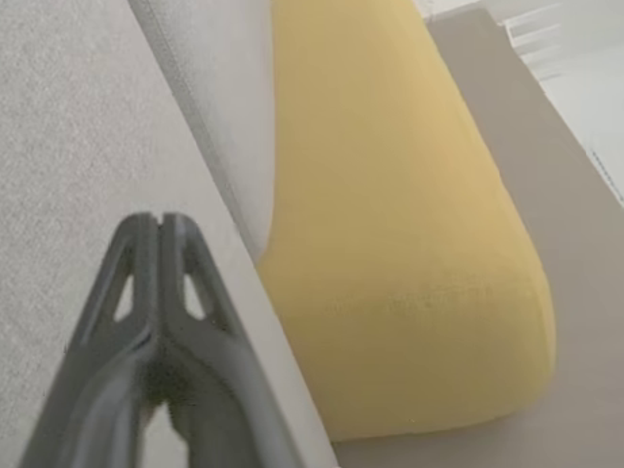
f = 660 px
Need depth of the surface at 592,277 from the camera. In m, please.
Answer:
Around 1.27 m.
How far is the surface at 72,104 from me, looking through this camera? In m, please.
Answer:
Around 0.31 m.
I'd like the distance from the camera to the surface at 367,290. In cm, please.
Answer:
Around 93 cm.
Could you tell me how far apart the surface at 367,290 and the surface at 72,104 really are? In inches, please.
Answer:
Around 26 in.
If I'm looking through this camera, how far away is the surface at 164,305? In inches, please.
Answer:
Around 3 in.
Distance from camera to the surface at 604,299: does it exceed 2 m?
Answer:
No.
